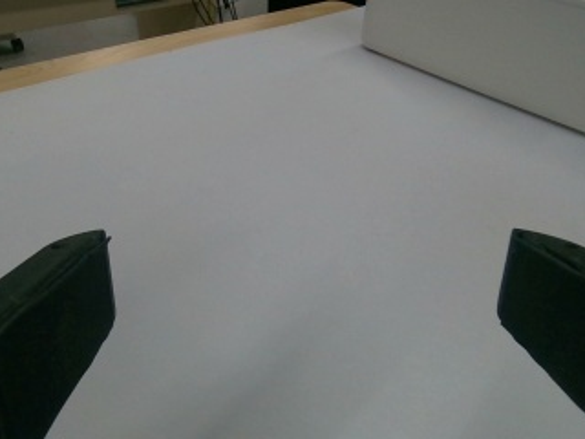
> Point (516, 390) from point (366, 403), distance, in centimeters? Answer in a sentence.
The 3D distance between point (516, 390) and point (366, 403) comes to 6.7cm.
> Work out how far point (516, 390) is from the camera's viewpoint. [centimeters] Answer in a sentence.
In camera coordinates, point (516, 390) has a depth of 17.6cm.
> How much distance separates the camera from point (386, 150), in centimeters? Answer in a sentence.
The picture puts point (386, 150) at a depth of 30.6cm.
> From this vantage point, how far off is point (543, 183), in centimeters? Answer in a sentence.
Point (543, 183) is at a depth of 29.6cm.
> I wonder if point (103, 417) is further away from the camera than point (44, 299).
Yes.
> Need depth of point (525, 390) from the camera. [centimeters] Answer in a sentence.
From the viewpoint of this photo, point (525, 390) is 17.6cm away.
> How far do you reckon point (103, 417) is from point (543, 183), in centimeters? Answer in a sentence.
Taking depth into account, point (103, 417) and point (543, 183) are 31.0cm apart.
